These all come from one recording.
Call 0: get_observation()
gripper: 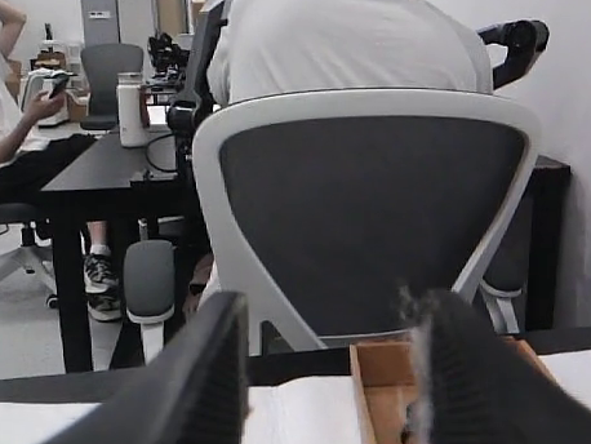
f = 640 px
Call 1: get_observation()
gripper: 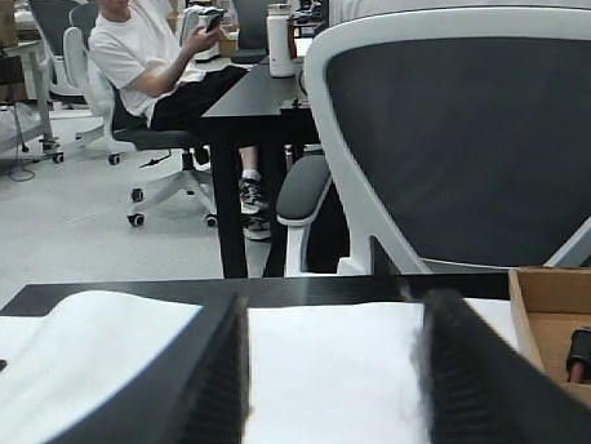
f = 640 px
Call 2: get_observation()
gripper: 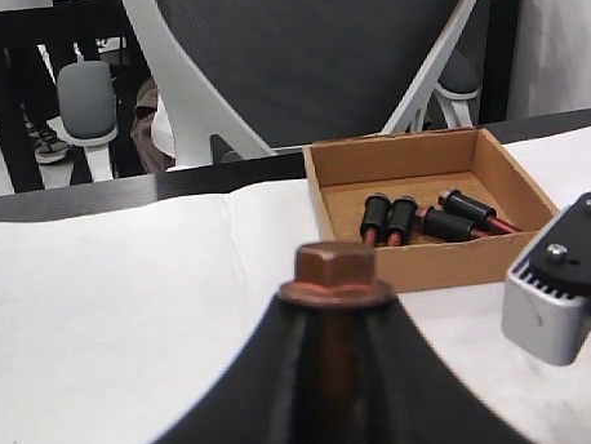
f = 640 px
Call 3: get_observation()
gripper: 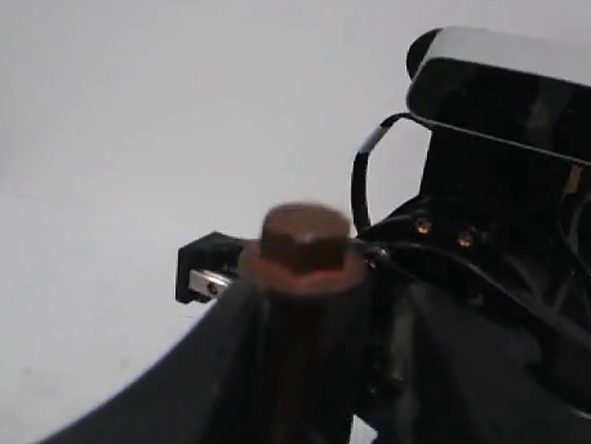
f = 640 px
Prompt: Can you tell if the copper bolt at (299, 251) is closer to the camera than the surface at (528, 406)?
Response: No

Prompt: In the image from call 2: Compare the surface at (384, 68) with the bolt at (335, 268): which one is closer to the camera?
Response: That's the bolt at (335, 268).

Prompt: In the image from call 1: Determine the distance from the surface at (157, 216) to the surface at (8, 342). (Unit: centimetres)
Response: roughly 233.0 cm

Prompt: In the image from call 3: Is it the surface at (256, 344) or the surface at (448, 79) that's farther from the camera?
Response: The surface at (448, 79), it's more distant.

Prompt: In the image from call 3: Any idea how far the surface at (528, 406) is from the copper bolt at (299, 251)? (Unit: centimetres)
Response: Roughly 3.9 cm.

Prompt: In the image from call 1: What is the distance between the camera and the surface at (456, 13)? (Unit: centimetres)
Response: Its depth is about 62.2 cm.

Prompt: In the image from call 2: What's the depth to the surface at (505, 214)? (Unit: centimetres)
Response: About 47.6 cm from the camera.

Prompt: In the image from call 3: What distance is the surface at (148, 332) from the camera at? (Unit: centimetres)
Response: I'd estimate 56.4 cm.

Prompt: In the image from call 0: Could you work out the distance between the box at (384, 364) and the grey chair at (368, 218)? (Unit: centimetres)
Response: Roughly 25.1 cm in a straight line.

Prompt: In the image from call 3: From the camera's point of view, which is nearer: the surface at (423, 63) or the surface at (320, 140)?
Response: The surface at (423, 63) is closest.

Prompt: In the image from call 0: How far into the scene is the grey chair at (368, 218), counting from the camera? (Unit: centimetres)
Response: Estimated at 78.7 cm.

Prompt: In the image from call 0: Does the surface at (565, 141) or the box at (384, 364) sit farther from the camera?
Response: Looks like the surface at (565, 141).

